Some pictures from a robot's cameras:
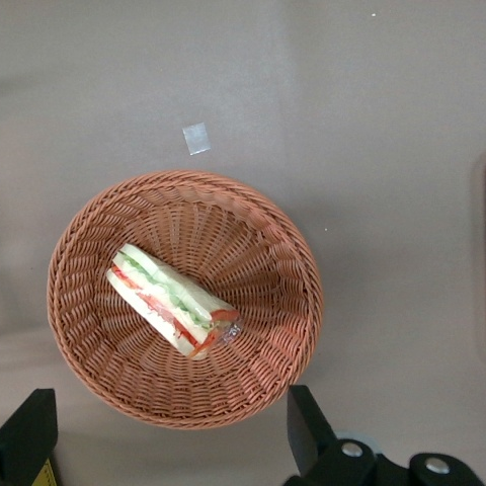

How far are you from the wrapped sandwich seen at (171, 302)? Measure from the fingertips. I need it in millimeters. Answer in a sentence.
The separation between the fingertips and the wrapped sandwich seen at (171, 302) measures 209 mm.
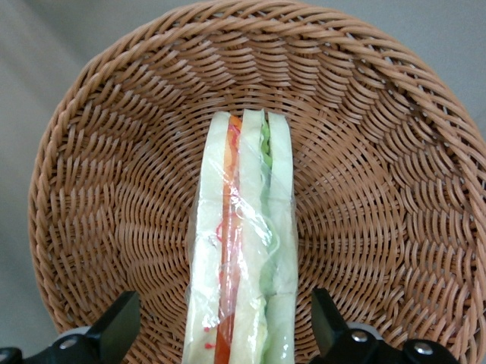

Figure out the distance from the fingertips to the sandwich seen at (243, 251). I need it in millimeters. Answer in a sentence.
Measured from the fingertips, the sandwich seen at (243, 251) is 37 mm away.
